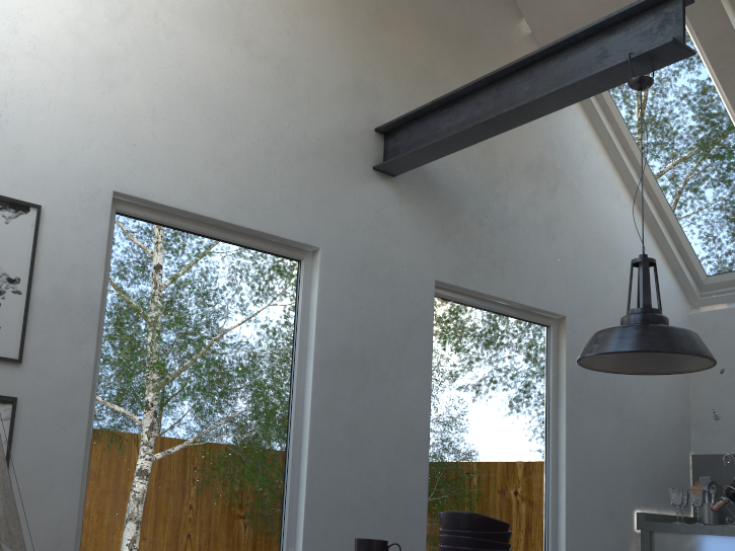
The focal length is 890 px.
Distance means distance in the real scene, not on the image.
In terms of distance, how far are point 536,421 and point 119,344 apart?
238cm

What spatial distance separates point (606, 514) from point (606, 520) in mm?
33

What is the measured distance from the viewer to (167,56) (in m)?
3.64

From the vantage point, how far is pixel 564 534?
4.65m

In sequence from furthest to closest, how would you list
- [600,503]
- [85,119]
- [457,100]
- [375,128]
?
[600,503] → [375,128] → [457,100] → [85,119]

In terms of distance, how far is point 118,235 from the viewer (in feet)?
11.3

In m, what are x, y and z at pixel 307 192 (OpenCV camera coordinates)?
(-0.27, -0.37, 3.97)

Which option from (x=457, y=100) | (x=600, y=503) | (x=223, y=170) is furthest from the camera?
(x=600, y=503)

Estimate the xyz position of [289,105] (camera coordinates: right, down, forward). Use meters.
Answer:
(-0.34, -0.75, 4.00)

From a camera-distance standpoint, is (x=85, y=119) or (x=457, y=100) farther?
(x=457, y=100)

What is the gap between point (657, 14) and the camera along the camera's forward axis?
321cm

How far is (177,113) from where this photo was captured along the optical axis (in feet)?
11.9

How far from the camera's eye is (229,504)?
3540 mm

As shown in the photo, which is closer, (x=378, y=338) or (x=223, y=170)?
(x=223, y=170)

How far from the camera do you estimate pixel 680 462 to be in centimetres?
540

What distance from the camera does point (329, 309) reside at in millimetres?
3932

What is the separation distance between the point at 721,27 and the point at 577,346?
1763 mm

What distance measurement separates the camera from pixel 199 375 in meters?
3.56

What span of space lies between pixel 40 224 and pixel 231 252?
859mm

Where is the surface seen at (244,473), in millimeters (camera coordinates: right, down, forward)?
(-519, 823, 3613)

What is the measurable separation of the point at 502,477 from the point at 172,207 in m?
2.20

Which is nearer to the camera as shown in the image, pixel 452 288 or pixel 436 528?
pixel 436 528

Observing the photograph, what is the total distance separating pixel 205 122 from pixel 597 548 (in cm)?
304
